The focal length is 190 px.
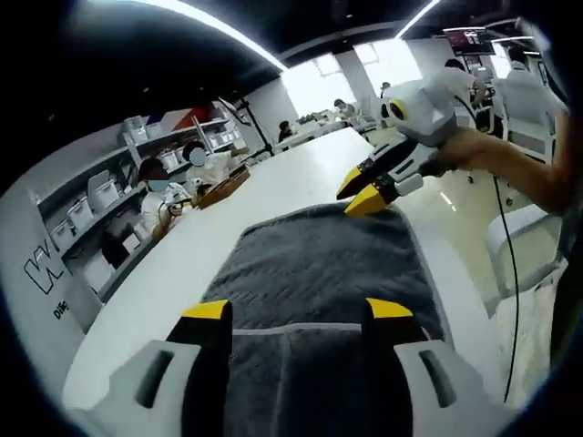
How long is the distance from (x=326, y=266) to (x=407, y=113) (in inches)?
8.38

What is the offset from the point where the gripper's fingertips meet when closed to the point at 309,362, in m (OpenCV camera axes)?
(0.015, 0.074, 0.006)

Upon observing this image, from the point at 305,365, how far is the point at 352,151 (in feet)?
2.393

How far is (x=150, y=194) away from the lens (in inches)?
54.96

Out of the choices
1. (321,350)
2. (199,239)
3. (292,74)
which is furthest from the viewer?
(292,74)

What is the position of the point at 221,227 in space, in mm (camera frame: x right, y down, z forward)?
(-242, 30, 601)

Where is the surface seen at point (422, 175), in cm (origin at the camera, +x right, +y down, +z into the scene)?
(14.6, -4.9, 18.2)

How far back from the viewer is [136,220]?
2.115m

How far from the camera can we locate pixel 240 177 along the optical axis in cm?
118.9

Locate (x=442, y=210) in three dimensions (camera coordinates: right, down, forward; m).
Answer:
(0.221, -0.011, 0.226)

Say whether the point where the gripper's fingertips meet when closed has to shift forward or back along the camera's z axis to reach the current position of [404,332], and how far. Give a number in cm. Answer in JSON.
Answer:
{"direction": "back", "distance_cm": 5.8}

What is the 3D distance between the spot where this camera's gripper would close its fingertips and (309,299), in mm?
98

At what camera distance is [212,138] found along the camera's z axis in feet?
12.600

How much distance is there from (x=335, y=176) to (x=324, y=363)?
49.1 centimetres

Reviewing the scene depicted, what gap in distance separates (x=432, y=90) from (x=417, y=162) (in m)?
0.086

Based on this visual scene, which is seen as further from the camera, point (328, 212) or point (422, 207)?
point (328, 212)

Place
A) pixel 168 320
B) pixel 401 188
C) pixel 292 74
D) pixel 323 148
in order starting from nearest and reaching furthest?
pixel 401 188
pixel 168 320
pixel 323 148
pixel 292 74

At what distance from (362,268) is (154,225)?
1.695 metres

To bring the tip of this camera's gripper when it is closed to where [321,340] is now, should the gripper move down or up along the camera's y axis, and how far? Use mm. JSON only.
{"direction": "down", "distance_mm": 58}

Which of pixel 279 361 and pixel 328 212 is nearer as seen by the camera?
pixel 279 361

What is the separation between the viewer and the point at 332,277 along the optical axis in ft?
0.740

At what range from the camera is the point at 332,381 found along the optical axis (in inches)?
4.29

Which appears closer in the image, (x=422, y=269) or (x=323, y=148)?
(x=422, y=269)

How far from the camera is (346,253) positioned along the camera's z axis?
0.250 meters

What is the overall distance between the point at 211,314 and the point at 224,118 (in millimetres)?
5163

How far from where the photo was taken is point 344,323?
0.154 m

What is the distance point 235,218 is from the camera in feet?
2.005
